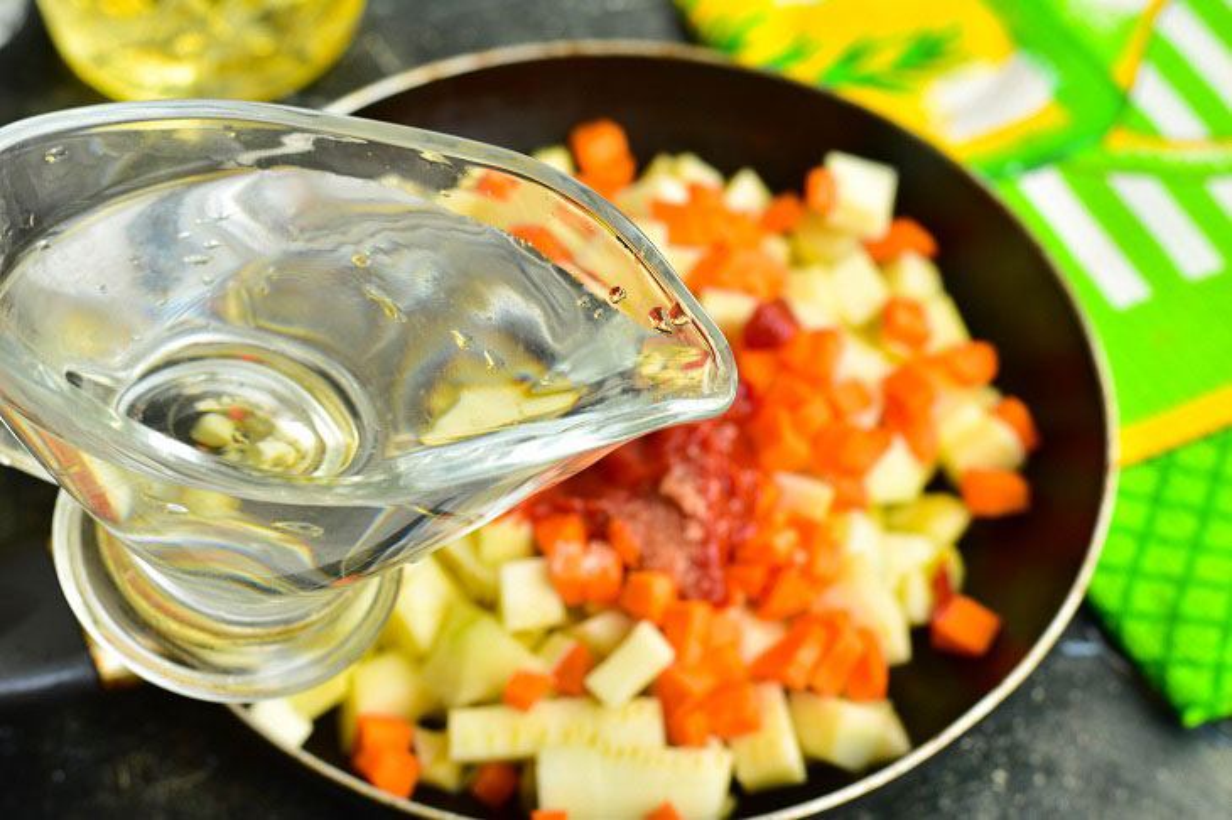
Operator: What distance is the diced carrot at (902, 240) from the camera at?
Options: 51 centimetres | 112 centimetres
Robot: 51 centimetres
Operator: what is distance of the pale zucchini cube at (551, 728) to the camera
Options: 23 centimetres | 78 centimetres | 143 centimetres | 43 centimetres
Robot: 43 centimetres
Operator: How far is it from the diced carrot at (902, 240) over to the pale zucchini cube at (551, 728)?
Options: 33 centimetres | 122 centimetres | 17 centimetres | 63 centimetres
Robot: 17 centimetres
